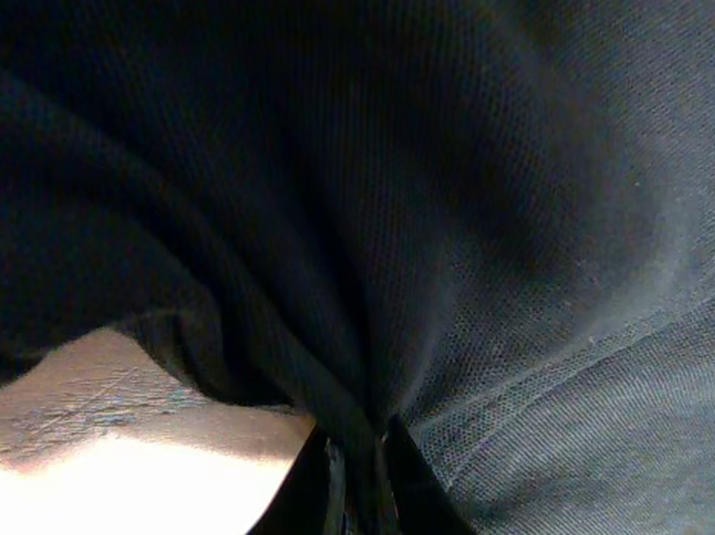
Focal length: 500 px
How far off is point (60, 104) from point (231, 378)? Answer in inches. 1.8 inches
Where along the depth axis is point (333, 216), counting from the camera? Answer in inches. 3.1 inches
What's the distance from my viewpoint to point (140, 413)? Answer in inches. 3.2 inches
